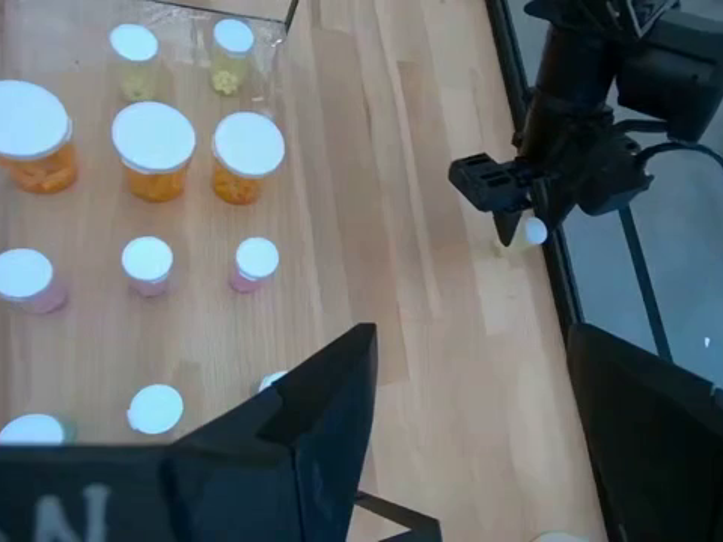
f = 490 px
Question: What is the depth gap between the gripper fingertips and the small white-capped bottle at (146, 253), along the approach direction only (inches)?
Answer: 6.8 in.

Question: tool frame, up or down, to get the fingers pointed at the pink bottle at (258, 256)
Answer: Down.

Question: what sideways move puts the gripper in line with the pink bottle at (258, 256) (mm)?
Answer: Left: 113 mm.

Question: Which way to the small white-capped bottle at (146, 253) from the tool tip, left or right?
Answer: Left.

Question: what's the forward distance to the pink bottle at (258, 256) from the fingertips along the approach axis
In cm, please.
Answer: 19.8 cm.

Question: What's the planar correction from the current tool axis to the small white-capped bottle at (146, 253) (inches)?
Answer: Left: 6.6 in, down: 1.4 in.

